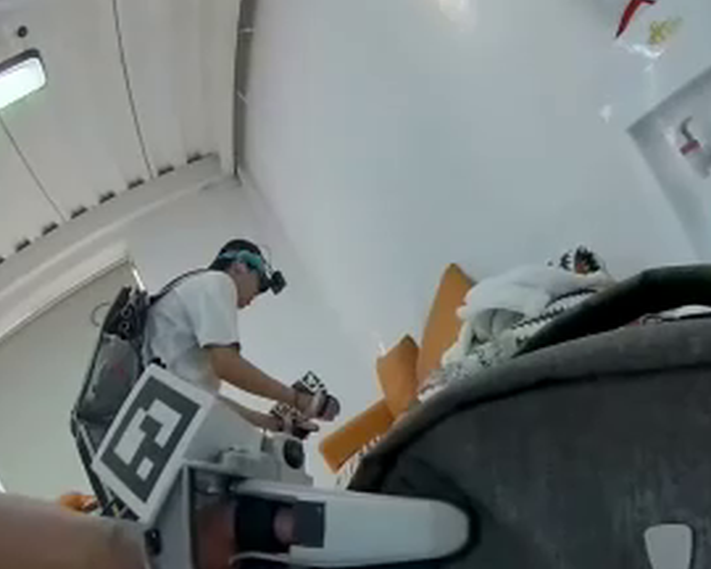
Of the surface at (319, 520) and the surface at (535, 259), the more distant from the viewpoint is the surface at (535, 259).
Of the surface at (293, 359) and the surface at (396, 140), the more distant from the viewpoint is the surface at (293, 359).
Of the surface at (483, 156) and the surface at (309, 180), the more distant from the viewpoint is the surface at (309, 180).
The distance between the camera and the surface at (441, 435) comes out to 15.5 centimetres.
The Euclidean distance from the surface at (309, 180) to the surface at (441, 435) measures 226.0 centimetres.
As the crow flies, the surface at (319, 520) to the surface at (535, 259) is 106.9 centimetres.
